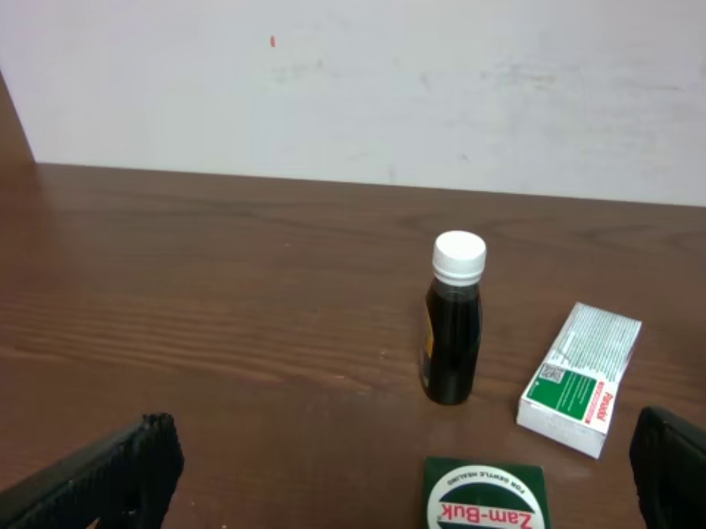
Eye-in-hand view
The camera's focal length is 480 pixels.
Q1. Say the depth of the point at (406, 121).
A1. 57.0cm

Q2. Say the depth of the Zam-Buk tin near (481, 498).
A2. 22.8cm

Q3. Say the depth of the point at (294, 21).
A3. 53.2cm

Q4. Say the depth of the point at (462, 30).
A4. 50.5cm

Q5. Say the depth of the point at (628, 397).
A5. 30.9cm

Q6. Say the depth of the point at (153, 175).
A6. 65.8cm

